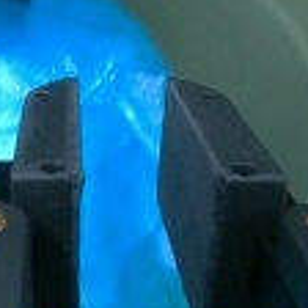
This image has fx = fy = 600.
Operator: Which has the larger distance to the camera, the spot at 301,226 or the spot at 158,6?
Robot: The spot at 158,6
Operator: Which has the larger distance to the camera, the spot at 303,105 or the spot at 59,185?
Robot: The spot at 303,105
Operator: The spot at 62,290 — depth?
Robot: Approx. 7.5 centimeters
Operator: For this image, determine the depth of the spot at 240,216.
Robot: Approx. 7.6 centimeters
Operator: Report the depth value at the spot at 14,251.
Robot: Approx. 6.1 centimeters
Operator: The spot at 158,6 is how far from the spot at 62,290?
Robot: Approx. 23.8 centimeters
